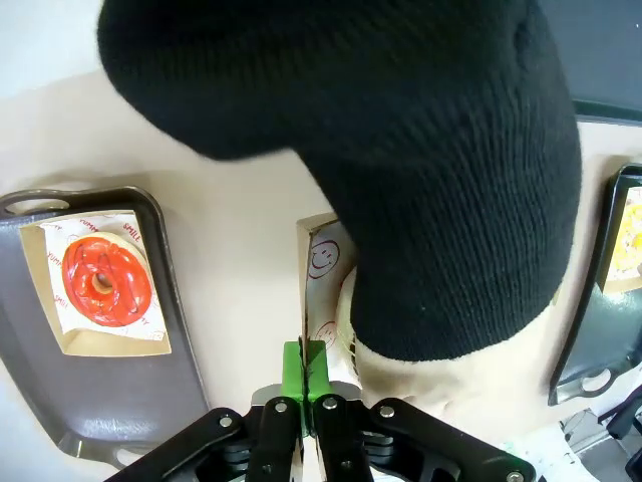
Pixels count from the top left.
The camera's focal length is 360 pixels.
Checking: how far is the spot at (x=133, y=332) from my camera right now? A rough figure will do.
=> Approx. 0.31 metres.
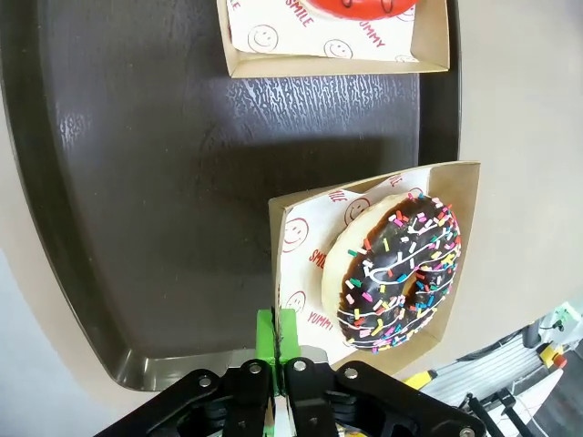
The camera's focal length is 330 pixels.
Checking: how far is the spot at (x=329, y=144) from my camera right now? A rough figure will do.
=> Approx. 0.21 metres.
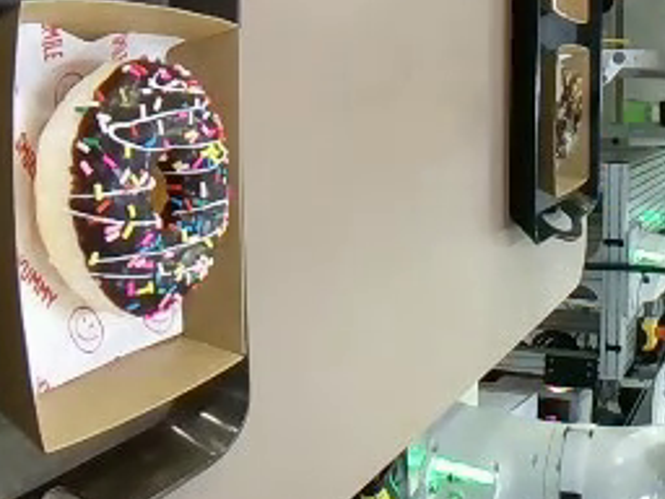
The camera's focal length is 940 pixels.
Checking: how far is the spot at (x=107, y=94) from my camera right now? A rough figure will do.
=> Approx. 0.32 metres.
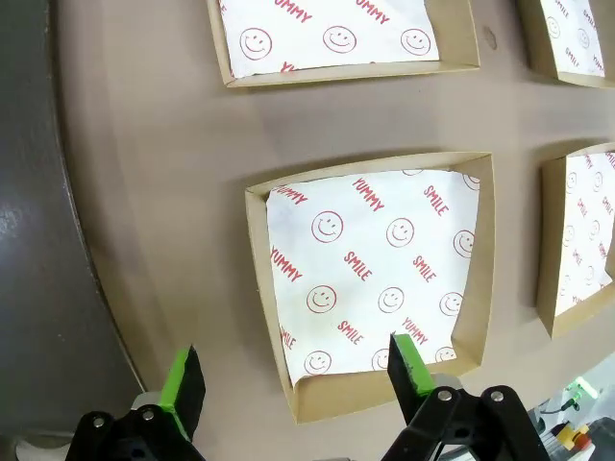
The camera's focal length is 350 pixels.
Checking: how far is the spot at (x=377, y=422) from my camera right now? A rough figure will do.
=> Approx. 0.24 metres.
